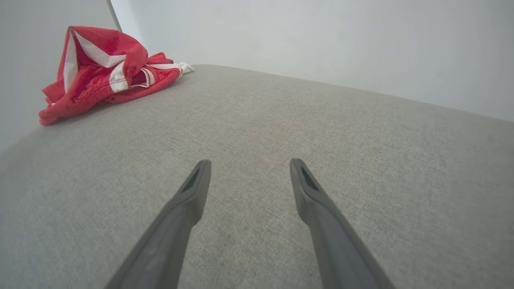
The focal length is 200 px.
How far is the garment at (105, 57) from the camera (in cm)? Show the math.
Physical span: about 12.4 cm
Endpoints: (96, 27), (119, 103)
Span in the image = sqrt((119 - 96)^2 + (103 - 27)^2) = 79 px
Depth = focal length * physical span / span in the image = 200 * 12.4 / 79 = 31.4 cm
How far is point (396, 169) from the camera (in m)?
0.17
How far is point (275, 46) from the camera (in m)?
0.57
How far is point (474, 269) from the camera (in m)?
0.11
